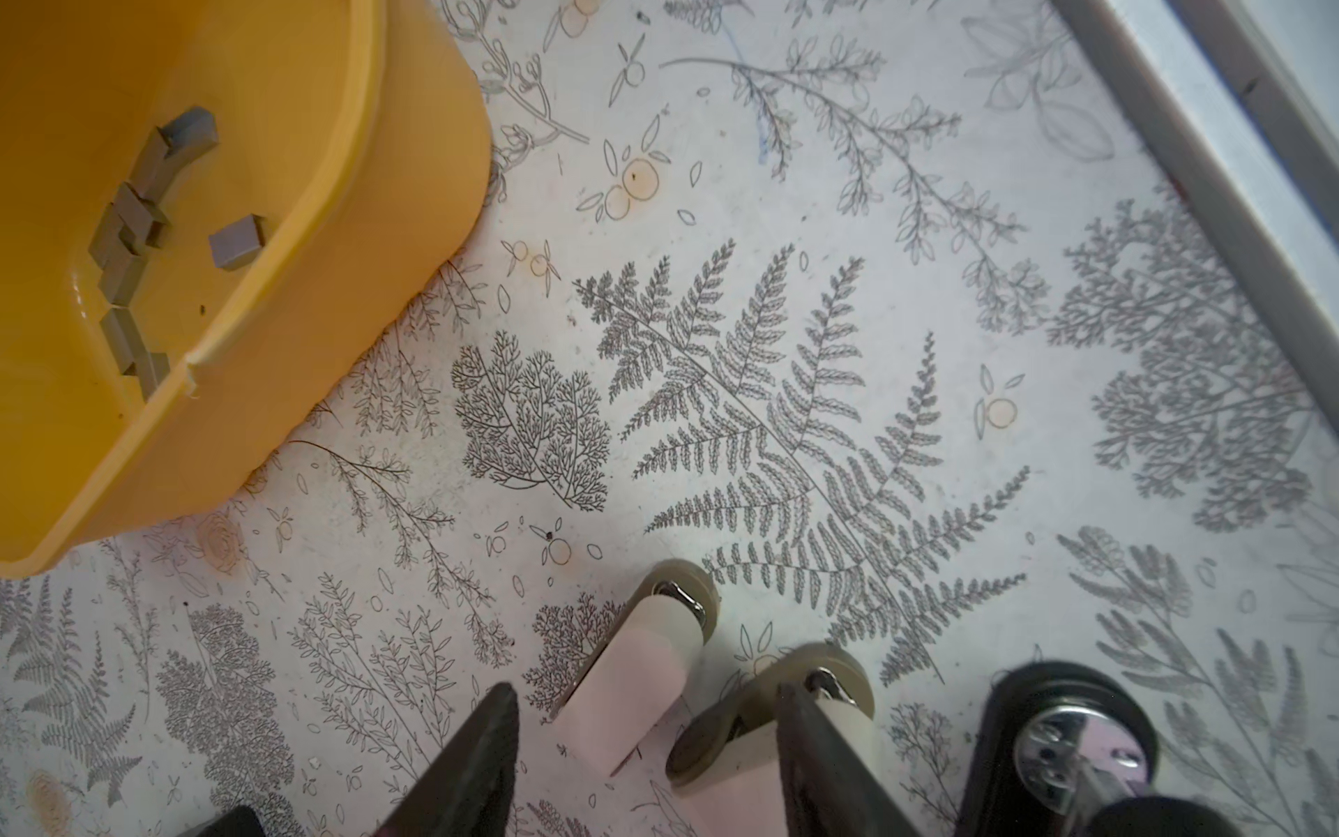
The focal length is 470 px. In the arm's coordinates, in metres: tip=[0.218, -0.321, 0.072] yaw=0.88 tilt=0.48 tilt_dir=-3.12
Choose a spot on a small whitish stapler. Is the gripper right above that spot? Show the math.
Small whitish stapler: at (625, 690)
Going straight down, the gripper lands at: (686, 626)
Gap right in the picture ≈ -0.016 m
Gap up in the picture ≈ -0.017 m
Picture right, in the arm's axes = (cos(yaw), sin(yaw)) = (cos(0.88), sin(0.88)) = (0.637, 0.771)
Picture up, in the arm's axes = (-sin(yaw), cos(yaw)) = (-0.771, 0.637)
Move = gap right * picture right + gap up * picture up = -0.016 * (0.637, 0.771) + (-0.017) * (-0.771, 0.637) = (0.003, -0.023) m
New position = tip + move = (0.218, -0.321) + (0.003, -0.023) = (0.221, -0.344) m
Length of the move = sqrt(0.003^2 + (-0.023)^2) = 0.023 m
Lined up (within 0.02 m)? 0.023 >= 0.02, so no
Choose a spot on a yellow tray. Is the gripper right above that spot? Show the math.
Yellow tray: at (356, 257)
Going straight down, the gripper lands at: (686, 626)
Gap right in the picture ≈ -0.091 m
Gap up in the picture ≈ 0.095 m
Picture right, in the arm's axes = (cos(yaw), sin(yaw)) = (cos(0.88), sin(0.88)) = (0.637, 0.771)
Picture up, in the arm's axes = (-sin(yaw), cos(yaw)) = (-0.771, 0.637)
Move = gap right * picture right + gap up * picture up = -0.091 * (0.637, 0.771) + 0.095 * (-0.771, 0.637) = (-0.131, -0.010) m
New position = tip + move = (0.218, -0.321) + (-0.131, -0.010) = (0.087, -0.331) m
Length of the move = sqrt((-0.131)^2 + (-0.010)^2) = 0.131 m
Lined up (within 0.02 m)? 0.131 >= 0.02, so no
